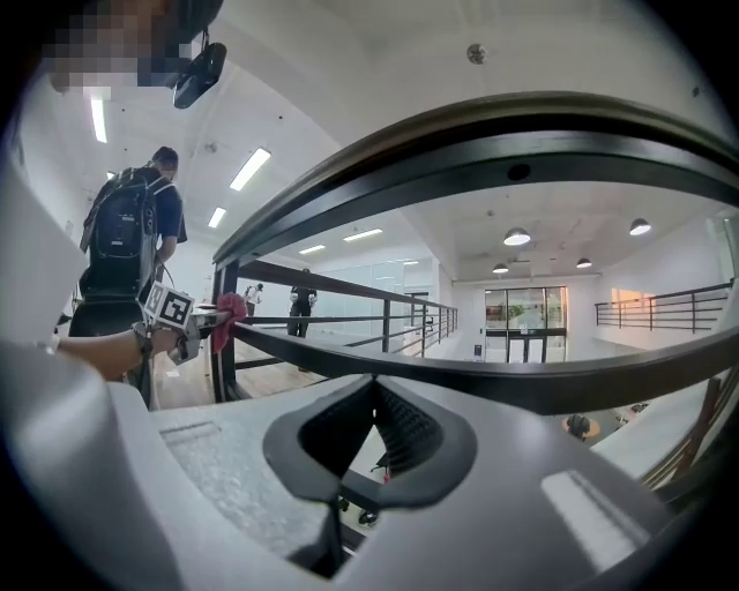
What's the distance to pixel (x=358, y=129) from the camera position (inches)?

It's 41.1 in away.

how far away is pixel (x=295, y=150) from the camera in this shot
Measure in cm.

That's 221.6 cm.

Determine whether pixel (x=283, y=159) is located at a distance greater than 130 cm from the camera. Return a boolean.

true

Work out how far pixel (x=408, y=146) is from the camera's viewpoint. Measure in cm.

I'd say 12.6 cm.

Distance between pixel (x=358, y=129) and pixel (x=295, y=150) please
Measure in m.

1.955 m or so.

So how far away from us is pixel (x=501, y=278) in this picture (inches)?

I'd estimate 226.6 in.

